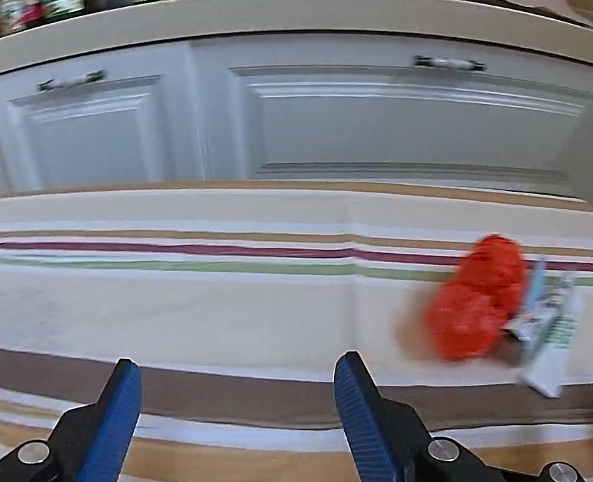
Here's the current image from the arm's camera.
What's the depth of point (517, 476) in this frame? 7.4 cm
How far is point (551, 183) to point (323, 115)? 46.8 cm
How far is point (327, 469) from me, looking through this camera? 17.1 cm
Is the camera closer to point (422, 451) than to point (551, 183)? Yep
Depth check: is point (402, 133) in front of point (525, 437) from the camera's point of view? Nope
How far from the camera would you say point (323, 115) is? 65.7 cm
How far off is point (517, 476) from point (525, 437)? 13.2 cm
